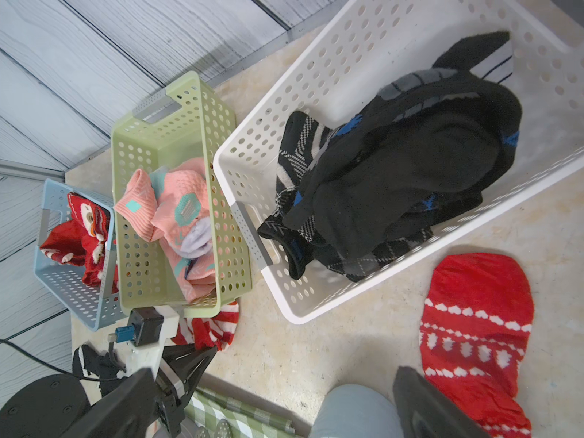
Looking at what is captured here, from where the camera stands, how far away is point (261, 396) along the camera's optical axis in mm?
341

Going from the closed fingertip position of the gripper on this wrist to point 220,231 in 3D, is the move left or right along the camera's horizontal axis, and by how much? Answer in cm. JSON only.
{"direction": "left", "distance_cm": 8.5}

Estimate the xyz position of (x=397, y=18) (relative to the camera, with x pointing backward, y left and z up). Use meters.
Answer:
(-0.272, -0.107, 0.192)

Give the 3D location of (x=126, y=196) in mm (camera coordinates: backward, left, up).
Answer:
(-318, 223, 28)

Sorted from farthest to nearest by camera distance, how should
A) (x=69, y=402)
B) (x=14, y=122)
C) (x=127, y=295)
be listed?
(x=14, y=122)
(x=127, y=295)
(x=69, y=402)

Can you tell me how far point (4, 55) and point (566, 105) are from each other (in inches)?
25.83

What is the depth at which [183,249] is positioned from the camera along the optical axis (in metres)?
0.335

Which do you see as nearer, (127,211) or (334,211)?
(334,211)

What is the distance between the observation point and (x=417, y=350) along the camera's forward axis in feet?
0.870

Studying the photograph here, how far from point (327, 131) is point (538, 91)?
18.4 cm

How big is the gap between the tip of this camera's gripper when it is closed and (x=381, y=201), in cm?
15.8

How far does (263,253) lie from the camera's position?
0.854 ft

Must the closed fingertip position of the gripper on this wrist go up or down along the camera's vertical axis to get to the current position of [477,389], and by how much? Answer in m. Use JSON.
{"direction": "down", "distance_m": 0.085}

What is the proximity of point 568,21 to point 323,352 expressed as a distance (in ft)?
1.215

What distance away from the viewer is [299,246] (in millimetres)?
284

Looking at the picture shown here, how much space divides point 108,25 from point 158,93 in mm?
104

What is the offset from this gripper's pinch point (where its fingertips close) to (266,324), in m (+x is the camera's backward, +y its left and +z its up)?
(-0.252, 0.032, -0.087)

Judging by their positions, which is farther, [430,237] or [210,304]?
[210,304]

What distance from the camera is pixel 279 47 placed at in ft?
1.233

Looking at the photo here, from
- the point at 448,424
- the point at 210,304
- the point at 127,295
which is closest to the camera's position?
the point at 448,424

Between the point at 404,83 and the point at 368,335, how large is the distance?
0.245 m

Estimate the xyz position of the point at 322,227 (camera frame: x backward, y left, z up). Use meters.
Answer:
(-0.222, -0.026, -0.008)

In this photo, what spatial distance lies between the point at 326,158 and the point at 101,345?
639 mm

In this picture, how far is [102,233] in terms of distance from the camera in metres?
0.430

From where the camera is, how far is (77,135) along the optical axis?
1.698 ft

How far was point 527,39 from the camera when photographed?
21.8 centimetres

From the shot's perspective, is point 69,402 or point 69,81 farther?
point 69,81
